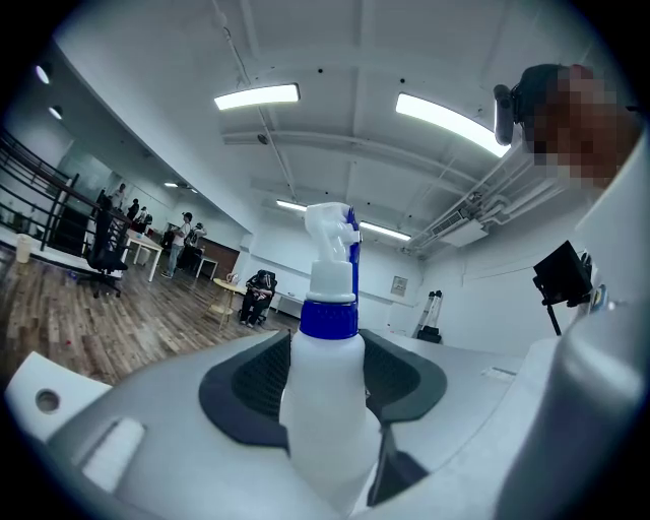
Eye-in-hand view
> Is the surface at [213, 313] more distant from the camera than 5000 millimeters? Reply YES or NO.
NO.
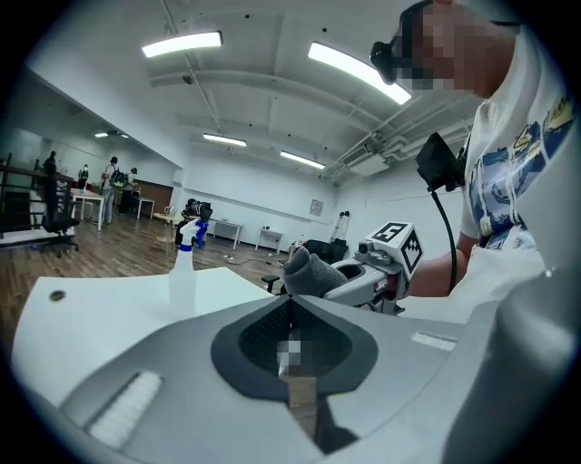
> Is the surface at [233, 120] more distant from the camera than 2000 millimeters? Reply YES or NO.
YES.
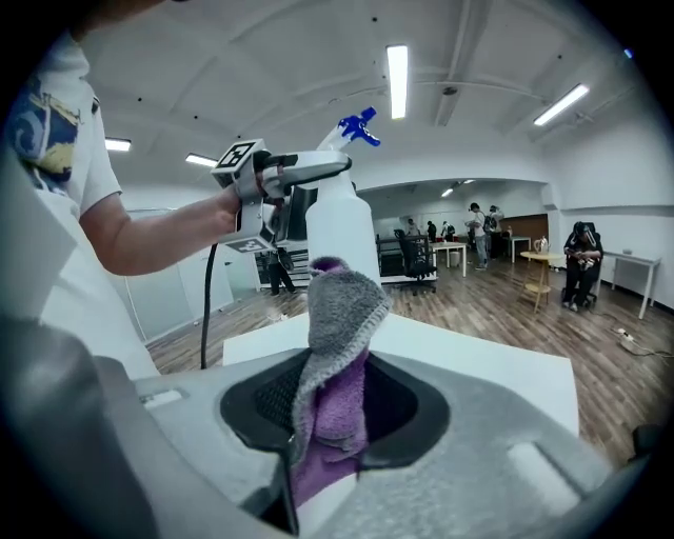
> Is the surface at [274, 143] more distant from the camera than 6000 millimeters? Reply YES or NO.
NO.
